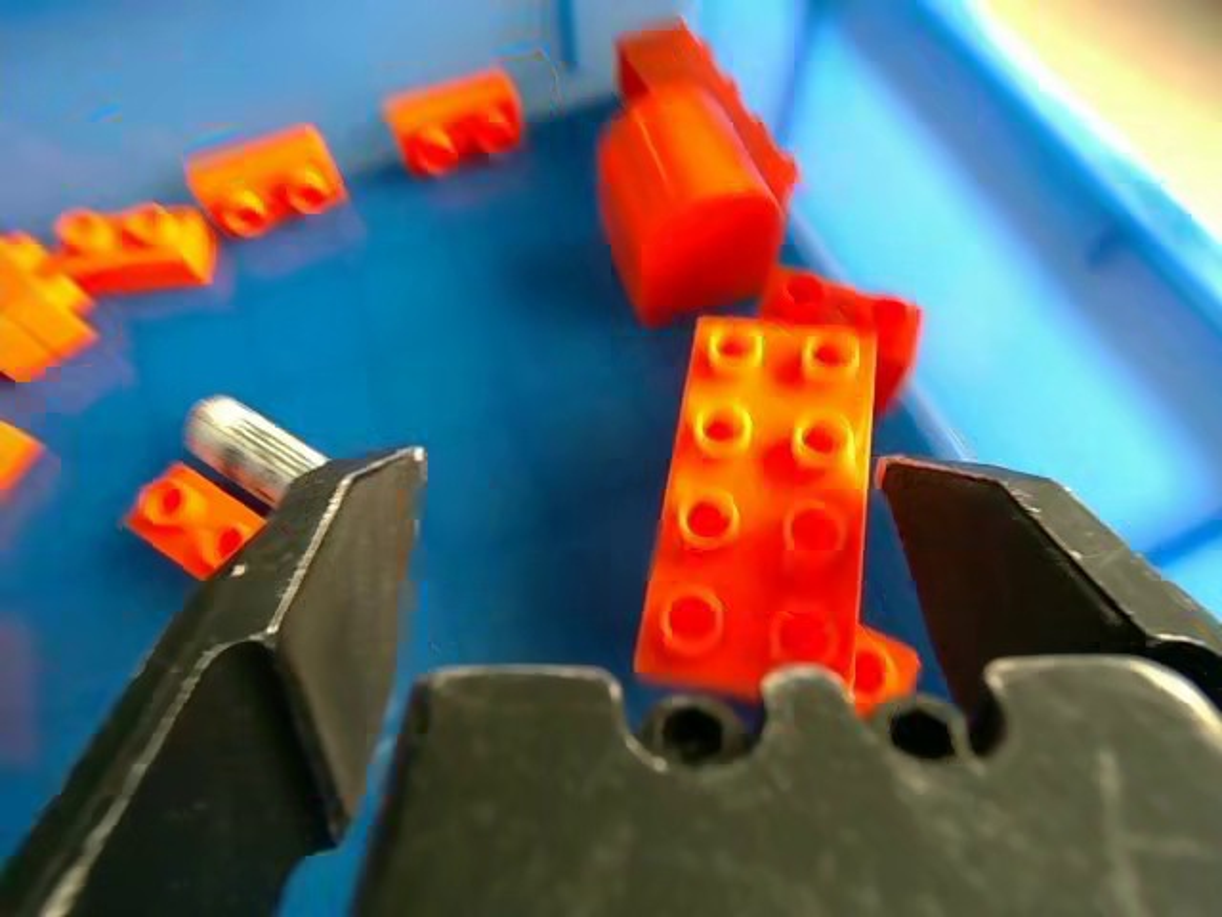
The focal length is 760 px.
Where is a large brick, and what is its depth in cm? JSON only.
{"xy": [762, 501], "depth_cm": 10.6}
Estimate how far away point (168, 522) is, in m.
0.133
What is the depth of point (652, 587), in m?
0.104
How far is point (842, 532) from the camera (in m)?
0.100
